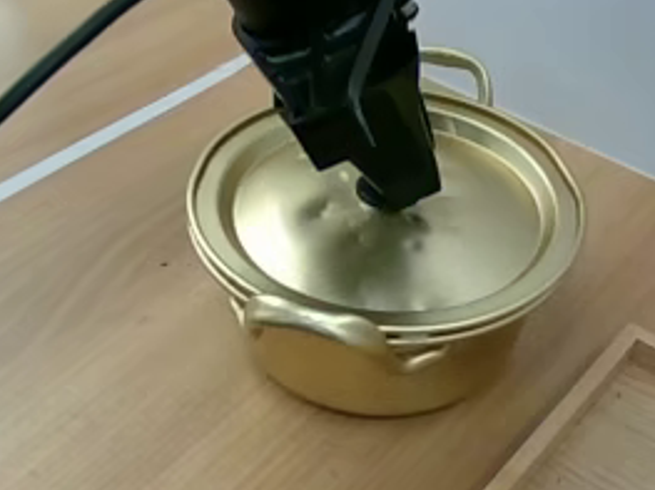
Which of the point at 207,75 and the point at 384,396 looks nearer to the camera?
the point at 384,396

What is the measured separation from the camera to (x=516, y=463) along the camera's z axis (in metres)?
0.368

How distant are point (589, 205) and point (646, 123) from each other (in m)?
0.060

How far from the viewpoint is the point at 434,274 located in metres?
0.384

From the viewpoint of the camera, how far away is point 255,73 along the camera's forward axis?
2.095 ft

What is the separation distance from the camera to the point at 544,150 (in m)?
0.447

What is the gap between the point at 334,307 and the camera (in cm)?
36.7

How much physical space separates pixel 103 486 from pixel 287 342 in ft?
0.306

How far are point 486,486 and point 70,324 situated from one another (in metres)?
0.212

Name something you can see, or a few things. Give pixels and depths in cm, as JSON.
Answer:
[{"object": "pot", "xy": [379, 359], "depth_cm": 35.8}]

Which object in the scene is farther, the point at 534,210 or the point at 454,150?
the point at 454,150

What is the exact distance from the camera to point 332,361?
1.263 ft

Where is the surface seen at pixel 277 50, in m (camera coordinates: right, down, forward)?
(-0.016, -0.065, 0.344)

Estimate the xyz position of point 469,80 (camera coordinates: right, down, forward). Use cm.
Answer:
(9.0, -10.3, 61.8)

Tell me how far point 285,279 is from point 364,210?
50 millimetres

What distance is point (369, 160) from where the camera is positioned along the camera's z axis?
376mm

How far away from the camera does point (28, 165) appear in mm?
559
